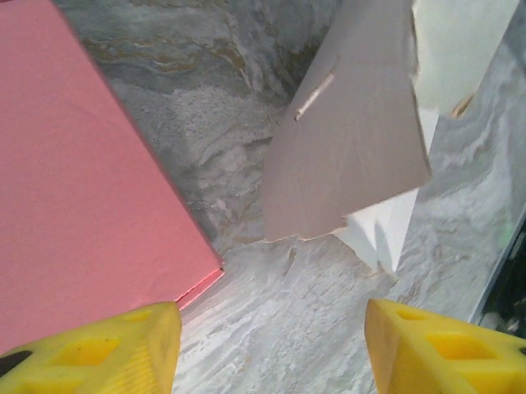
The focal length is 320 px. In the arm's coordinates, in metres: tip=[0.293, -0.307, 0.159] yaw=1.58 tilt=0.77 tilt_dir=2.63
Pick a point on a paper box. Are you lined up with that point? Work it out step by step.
Paper box: at (101, 241)
Spot straight below the gripper: (191, 291)
Error right in the picture: about -0.050 m
Error up in the picture: about 0.027 m
Picture right, in the arm's axes = (cos(yaw), sin(yaw)) = (cos(1.58), sin(1.58)) = (-0.009, 1.000)
Picture up, in the arm's axes = (-sin(yaw), cos(yaw)) = (-1.000, -0.009)
Move = error right * picture right + error up * picture up = -0.050 * (-0.009, 1.000) + 0.027 * (-1.000, -0.009) = (-0.027, -0.050) m
Goal = tip + move = (0.293, -0.307) + (-0.027, -0.050) = (0.266, -0.357) m
Distance to move = sqrt((-0.027)^2 + (-0.050)^2) = 0.057 m
Lined up (within 0.02 m)? 0.057 >= 0.02, so no
